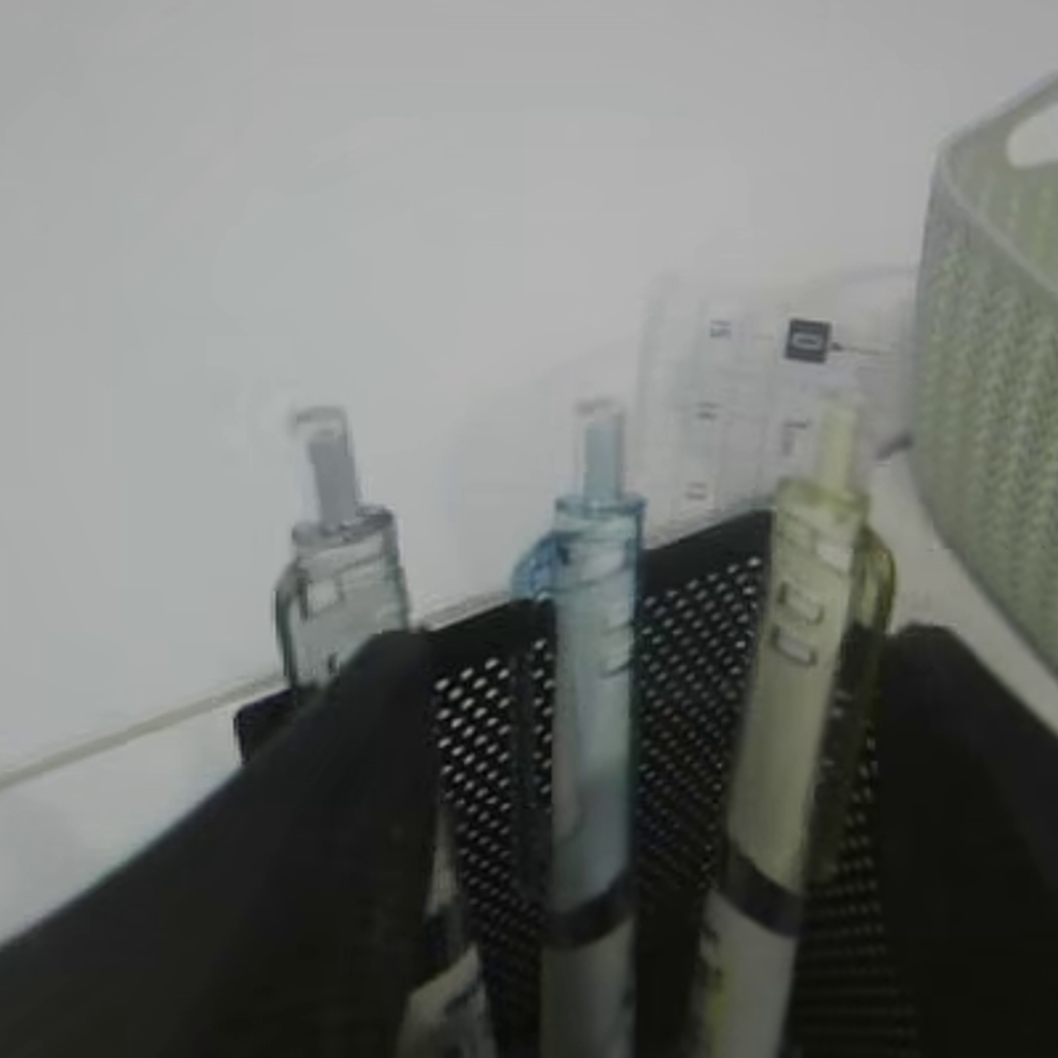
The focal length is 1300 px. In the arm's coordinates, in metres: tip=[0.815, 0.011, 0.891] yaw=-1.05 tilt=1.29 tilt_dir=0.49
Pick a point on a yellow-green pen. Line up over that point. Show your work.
Yellow-green pen: pixel (815, 611)
Spot straight below the gripper: (604, 1027)
Offset right in the picture ≈ 0.019 m
Offset up in the picture ≈ 0.025 m
Picture right, in the arm's axes = (cos(yaw), sin(yaw)) = (cos(-1.05), sin(-1.05)) = (0.498, -0.867)
Picture up, in the arm's axes = (-sin(yaw), cos(yaw)) = (0.867, 0.498)
Move = offset right × picture right + offset up × picture up = 0.019 × (0.498, -0.867) + 0.025 × (0.867, 0.498) = (0.031, -0.004) m
New position = tip + move = (0.815, 0.011) + (0.031, -0.004) = (0.846, 0.007) m
Distance to move = √(0.031² + (-0.004)²) = 0.031 m
Lined up before moving (within 0.02 m)? 0.031 ≥ 0.02, so no
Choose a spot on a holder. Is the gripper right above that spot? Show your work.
Holder: pixel (701, 632)
Spot straight below the gripper: (604, 1027)
Offset right in the picture ≈ 0.009 m
Offset up in the picture ≈ 0.038 m
Picture right, in the arm's axes = (cos(yaw), sin(yaw)) = (cos(-1.05), sin(-1.05)) = (0.498, -0.867)
Picture up, in the arm's axes = (-sin(yaw), cos(yaw)) = (0.867, 0.498)
Move = offset right × picture right + offset up × picture up = 0.009 × (0.498, -0.867) + 0.038 × (0.867, 0.498) = (0.037, 0.011) m
New position = tip + move = (0.815, 0.011) + (0.037, 0.011) = (0.852, 0.022) m
Distance to move = √(0.037² + 0.011²) = 0.039 m
Lined up (within 0.02 m)? 0.039 ≥ 0.02, so no
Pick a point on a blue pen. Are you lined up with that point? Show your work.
Blue pen: pixel (592, 658)
Spot straight below the gripper: (604, 1027)
Offset right in the picture ≈ -0.005 m
Offset up in the picture ≈ 0.025 m
Picture right, in the arm's axes = (cos(yaw), sin(yaw)) = (cos(-1.05), sin(-1.05)) = (0.498, -0.867)
Picture up, in the arm's axes = (-sin(yaw), cos(yaw)) = (0.867, 0.498)
Move = offset right × picture right + offset up × picture up = -0.005 × (0.498, -0.867) + 0.025 × (0.867, 0.498) = (0.019, 0.017) m
New position = tip + move = (0.815, 0.011) + (0.019, 0.017) = (0.834, 0.028) m
Distance to move = √(0.019² + 0.017²) = 0.025 m
Lined up (within 0.02 m)? 0.025 ≥ 0.02, so no
